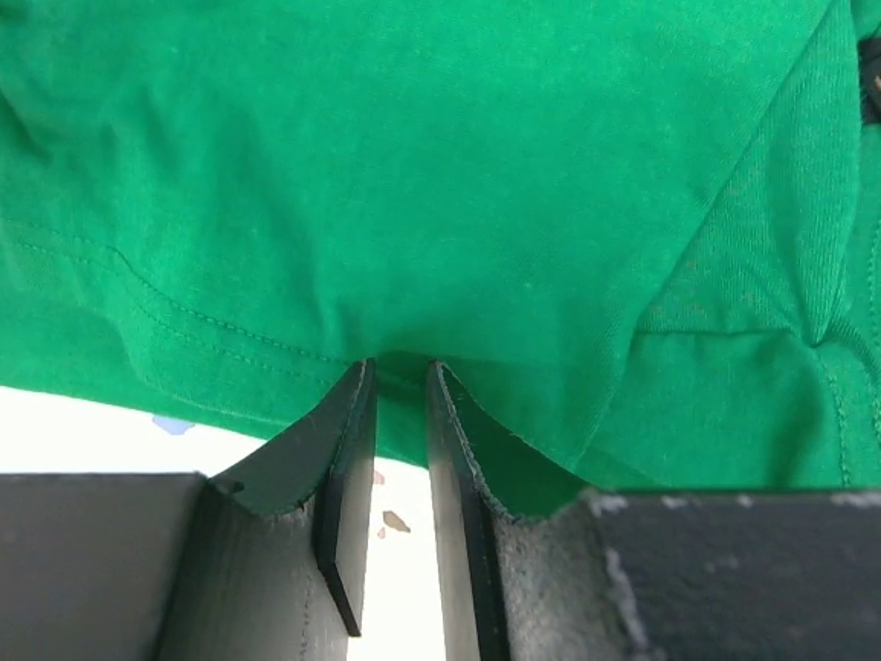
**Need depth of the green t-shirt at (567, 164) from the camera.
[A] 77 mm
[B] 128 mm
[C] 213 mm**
B

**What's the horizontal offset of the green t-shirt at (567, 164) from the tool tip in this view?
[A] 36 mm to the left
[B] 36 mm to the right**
B

